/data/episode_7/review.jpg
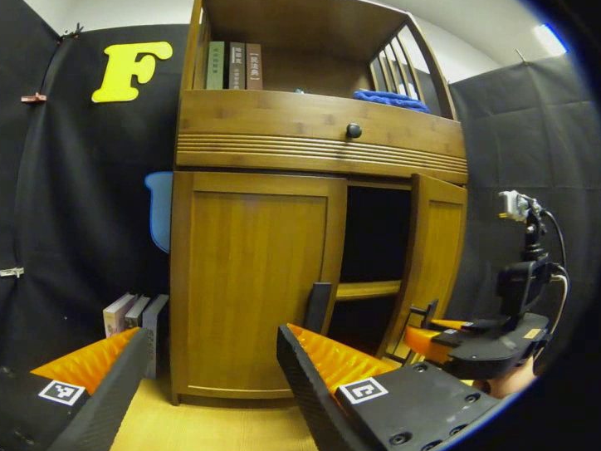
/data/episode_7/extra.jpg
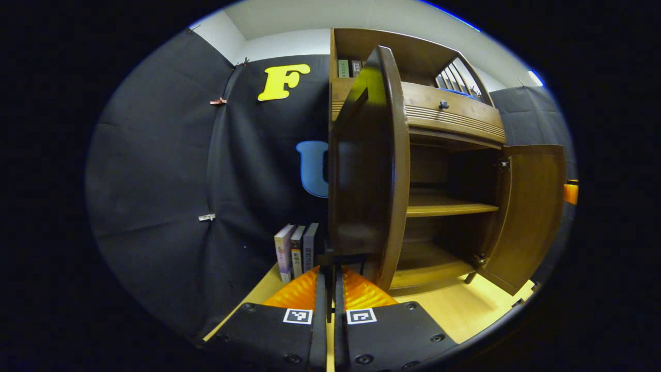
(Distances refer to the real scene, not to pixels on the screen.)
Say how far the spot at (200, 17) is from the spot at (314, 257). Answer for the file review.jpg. Approx. 62.9 centimetres.
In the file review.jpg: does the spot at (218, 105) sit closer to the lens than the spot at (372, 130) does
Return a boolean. True
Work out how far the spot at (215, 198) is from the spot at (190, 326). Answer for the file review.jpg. Approx. 26.1 centimetres.
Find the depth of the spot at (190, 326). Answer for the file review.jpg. Approx. 41.1 centimetres.
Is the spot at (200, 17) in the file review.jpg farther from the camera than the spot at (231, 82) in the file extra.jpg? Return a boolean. False
